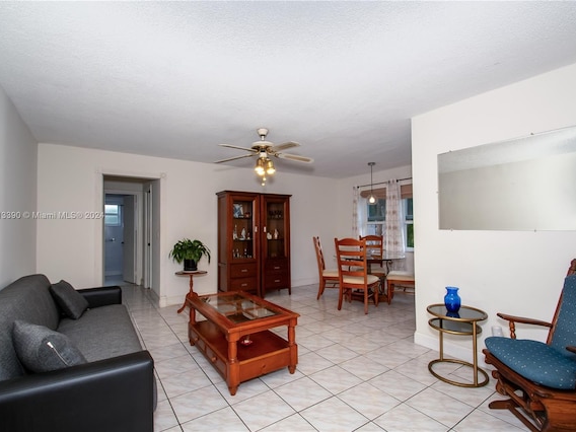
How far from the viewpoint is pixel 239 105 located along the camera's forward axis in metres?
2.65

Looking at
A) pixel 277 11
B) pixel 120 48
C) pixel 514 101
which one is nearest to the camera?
pixel 277 11

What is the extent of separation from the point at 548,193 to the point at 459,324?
4.19 ft

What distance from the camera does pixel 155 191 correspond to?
16.3 feet

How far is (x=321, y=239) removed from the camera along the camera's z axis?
20.6 feet

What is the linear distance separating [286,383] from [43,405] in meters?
1.52

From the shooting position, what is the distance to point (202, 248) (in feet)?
14.9

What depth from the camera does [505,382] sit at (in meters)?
1.79

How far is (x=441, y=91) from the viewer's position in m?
2.36

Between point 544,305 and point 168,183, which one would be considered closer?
point 544,305

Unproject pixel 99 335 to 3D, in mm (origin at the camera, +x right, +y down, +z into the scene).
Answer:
(-1420, 903, 2216)

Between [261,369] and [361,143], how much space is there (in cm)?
299

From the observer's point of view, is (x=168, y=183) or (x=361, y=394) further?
(x=168, y=183)

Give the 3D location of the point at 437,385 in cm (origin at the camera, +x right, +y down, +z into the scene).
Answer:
(116, 131, 215)

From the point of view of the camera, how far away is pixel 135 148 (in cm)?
408

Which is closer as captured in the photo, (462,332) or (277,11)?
(277,11)

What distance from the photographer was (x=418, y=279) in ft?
9.56

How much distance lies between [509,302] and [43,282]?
13.2 feet

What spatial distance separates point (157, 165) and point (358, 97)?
340 centimetres

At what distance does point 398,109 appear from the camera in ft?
8.89

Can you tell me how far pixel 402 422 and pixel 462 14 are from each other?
7.88ft

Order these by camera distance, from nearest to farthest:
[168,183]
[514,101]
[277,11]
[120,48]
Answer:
[277,11]
[120,48]
[514,101]
[168,183]

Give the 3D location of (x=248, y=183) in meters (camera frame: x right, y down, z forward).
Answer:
(-0.73, -0.62, 5.41)
